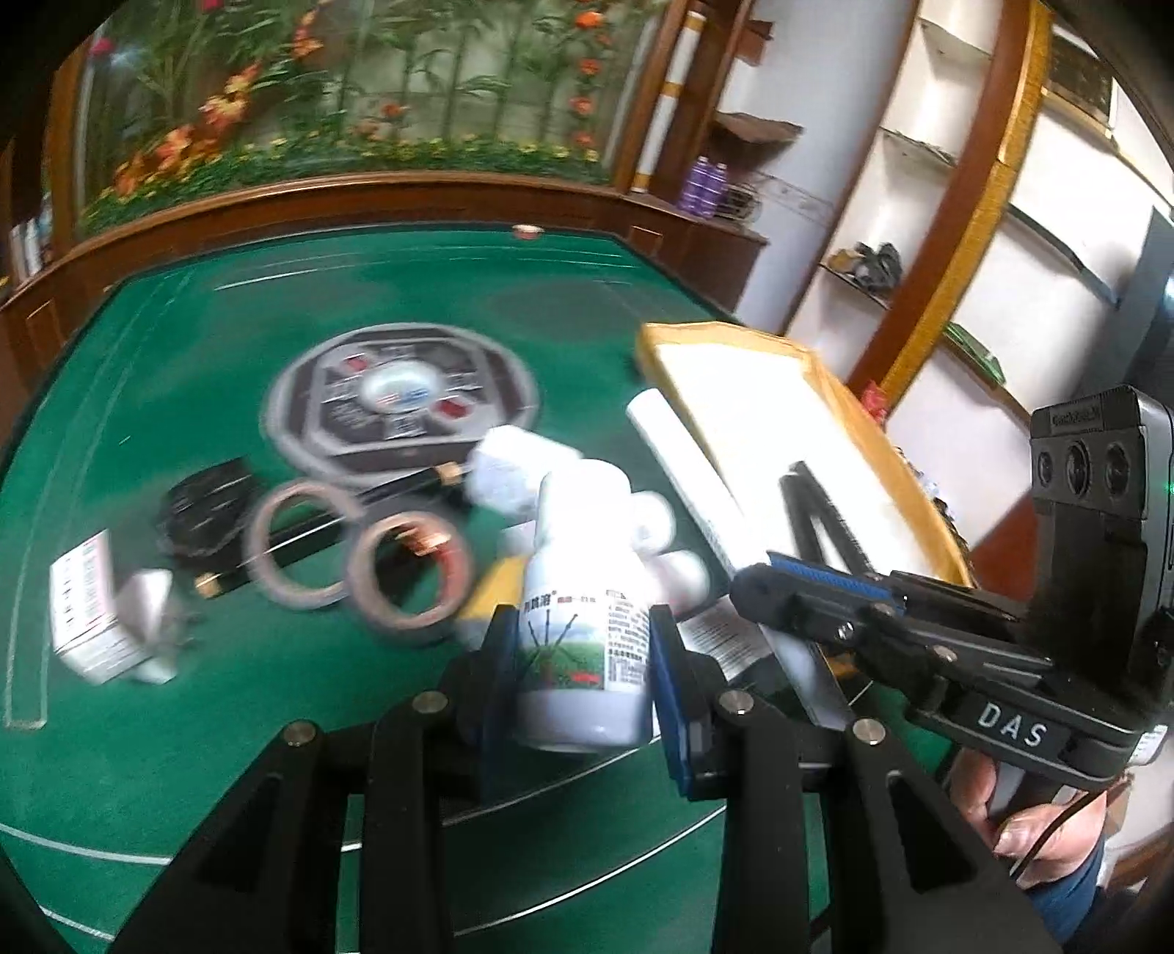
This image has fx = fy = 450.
From the camera, how far is the round panel? No need to be exact. Answer in a sentence.
I'd estimate 11 inches.
Work out how far the white bottle is from the camera's viewpoint. No need to be exact. Tell me briefly.
4 inches.
From where this photo was taken, how far away is the marker? No need to be exact. Tell me briefly.
Estimated at 6 inches.
Work out whether the open cardboard box or the black pen is the more distant one. Tell me briefly.
Looks like the open cardboard box.
